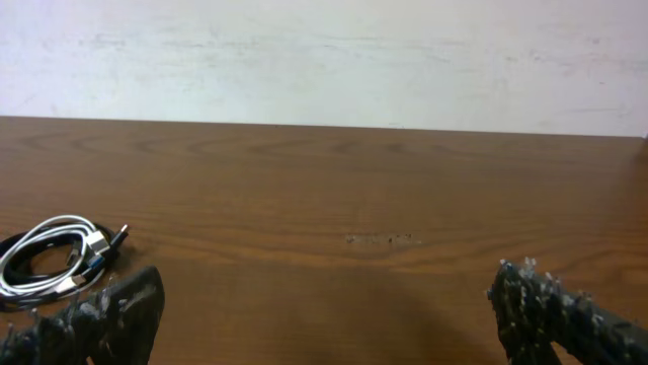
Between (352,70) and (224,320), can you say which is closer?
(224,320)

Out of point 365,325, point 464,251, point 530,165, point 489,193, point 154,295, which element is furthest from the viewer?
point 530,165

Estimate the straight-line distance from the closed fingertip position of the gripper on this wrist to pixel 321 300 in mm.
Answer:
204

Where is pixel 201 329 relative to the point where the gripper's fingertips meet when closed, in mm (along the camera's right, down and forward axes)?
(-96, 84, 169)

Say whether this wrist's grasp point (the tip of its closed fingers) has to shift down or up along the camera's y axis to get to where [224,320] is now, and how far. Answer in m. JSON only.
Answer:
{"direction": "down", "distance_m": 0.080}

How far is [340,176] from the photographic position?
45.7 centimetres

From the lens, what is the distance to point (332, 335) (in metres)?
0.26

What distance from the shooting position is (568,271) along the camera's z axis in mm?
313

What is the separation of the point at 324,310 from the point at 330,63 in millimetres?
407

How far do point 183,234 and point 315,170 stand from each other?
0.20 m

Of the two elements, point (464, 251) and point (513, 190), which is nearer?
point (464, 251)

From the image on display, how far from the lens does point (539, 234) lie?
35.8 cm

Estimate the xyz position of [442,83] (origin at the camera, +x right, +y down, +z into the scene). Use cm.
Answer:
(20.5, -16.4, 55.1)

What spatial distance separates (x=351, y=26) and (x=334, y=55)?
50mm

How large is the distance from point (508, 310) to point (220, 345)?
0.23m

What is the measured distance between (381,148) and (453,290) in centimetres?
27.8

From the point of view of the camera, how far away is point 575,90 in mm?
544

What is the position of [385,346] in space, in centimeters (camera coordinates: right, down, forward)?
(4.9, 12.7, 25.1)

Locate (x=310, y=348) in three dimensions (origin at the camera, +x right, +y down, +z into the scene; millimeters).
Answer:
(-8, 128, 250)

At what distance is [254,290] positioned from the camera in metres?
0.29

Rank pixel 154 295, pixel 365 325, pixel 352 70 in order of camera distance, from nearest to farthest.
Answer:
pixel 154 295, pixel 365 325, pixel 352 70

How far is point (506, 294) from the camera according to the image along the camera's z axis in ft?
0.29

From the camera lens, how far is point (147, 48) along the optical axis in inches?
21.89

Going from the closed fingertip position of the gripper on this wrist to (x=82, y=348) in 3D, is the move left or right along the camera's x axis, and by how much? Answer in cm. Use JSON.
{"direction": "left", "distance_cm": 4.6}

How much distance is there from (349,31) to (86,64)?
467 mm

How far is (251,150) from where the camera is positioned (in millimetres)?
521

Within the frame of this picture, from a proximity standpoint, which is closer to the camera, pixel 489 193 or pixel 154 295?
pixel 154 295
